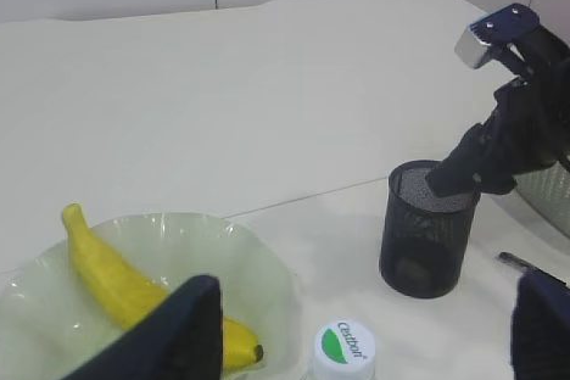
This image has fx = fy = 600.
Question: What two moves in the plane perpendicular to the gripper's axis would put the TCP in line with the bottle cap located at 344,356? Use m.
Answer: 0.01 meters to the left, 0.12 meters down.

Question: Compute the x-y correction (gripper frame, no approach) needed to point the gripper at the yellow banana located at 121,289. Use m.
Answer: 0.20 meters to the left, 0.20 meters down.

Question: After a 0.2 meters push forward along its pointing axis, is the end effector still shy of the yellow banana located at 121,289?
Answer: Yep.

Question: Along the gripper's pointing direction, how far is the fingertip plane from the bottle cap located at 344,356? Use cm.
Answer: 13 centimeters.

